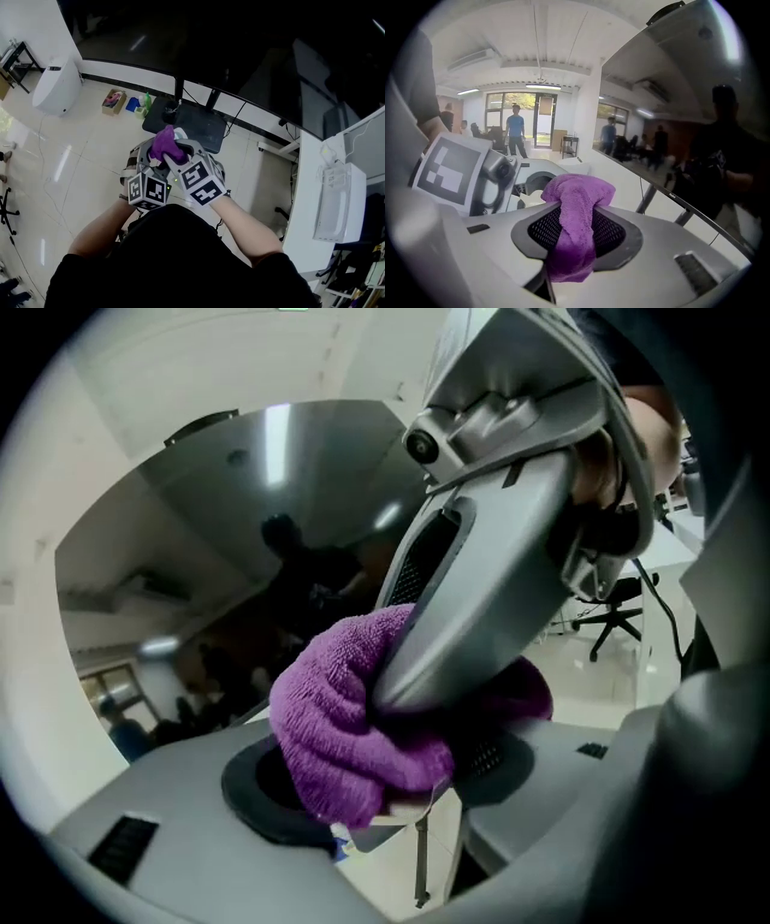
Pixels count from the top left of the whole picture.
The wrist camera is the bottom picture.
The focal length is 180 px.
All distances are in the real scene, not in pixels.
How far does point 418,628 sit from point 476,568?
0.103 ft

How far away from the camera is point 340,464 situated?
393 mm

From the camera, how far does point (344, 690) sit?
0.236ft

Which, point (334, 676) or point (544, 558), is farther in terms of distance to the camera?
point (334, 676)

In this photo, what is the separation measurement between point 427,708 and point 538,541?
72 mm

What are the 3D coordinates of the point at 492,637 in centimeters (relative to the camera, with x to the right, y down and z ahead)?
(3.4, 0.8, 5.2)

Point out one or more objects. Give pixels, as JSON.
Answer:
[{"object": "purple cloth", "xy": [343, 743]}]

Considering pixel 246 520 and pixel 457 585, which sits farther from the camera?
pixel 246 520

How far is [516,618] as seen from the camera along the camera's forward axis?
0.158ft

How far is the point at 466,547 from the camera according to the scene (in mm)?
64

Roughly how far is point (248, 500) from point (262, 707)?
439 mm

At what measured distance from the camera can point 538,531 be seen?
0.124 feet

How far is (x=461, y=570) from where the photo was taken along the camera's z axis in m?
0.062

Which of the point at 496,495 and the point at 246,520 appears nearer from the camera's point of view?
the point at 496,495

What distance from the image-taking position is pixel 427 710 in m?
0.071

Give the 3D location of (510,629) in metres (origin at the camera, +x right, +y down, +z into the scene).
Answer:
(0.039, 0.005, 0.050)

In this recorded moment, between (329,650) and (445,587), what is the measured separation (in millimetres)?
55

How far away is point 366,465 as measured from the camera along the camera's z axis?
424mm
